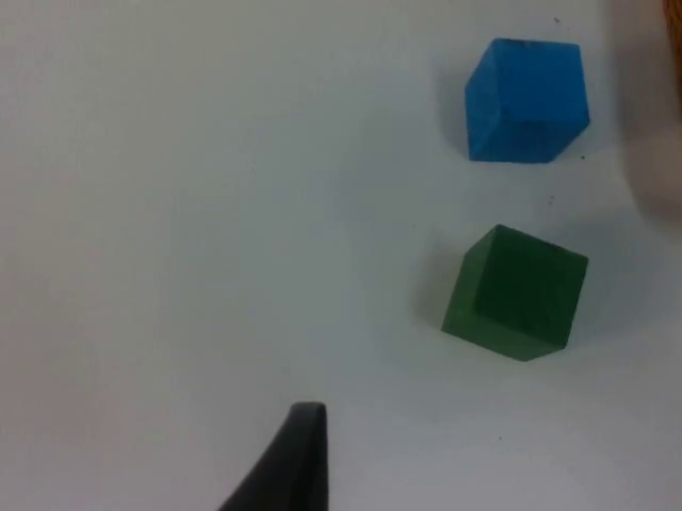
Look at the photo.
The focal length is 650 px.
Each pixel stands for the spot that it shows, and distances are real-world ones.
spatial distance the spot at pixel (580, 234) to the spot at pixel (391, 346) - 133 mm.
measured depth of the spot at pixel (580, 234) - 385 mm.
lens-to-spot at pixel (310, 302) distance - 352 mm.
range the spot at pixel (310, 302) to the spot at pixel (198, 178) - 94 mm.
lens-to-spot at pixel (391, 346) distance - 351 mm.
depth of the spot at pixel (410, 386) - 346 mm.
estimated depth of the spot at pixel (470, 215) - 380 mm.
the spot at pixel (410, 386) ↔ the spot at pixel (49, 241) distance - 204 mm.
